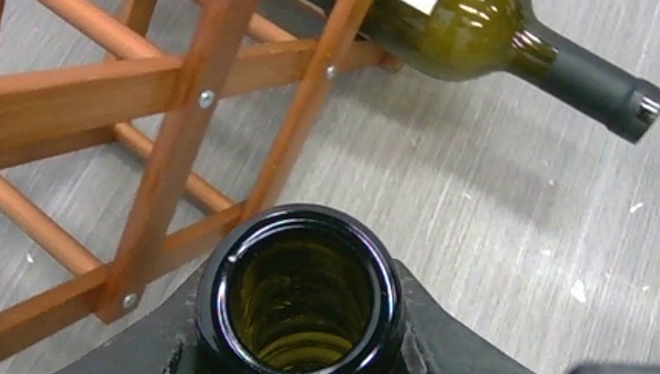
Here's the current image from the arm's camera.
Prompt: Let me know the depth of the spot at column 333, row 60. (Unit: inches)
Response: 13.1 in

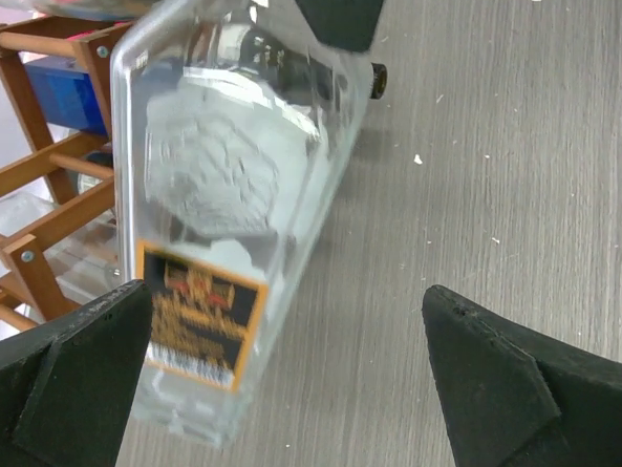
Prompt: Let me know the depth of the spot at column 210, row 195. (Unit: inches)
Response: 4.8 in

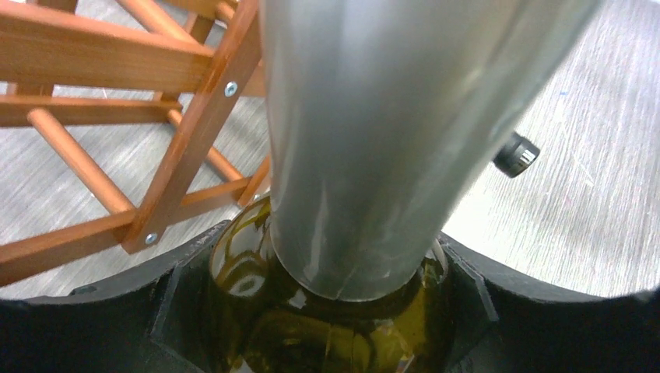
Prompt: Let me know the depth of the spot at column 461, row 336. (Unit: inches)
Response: 3.8 in

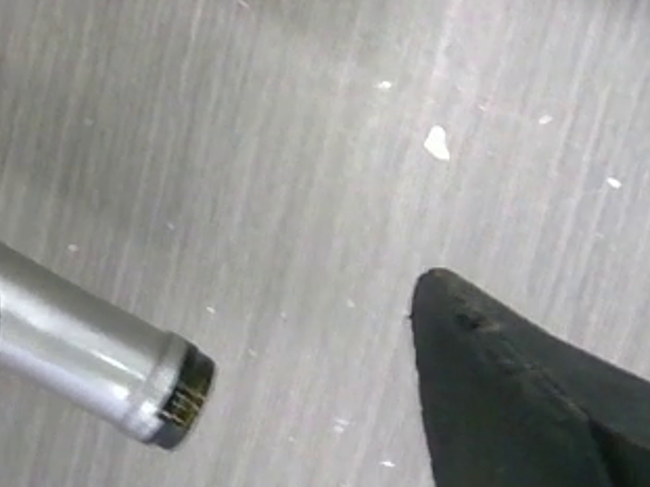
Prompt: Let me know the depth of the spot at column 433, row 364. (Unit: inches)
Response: 5.4 in

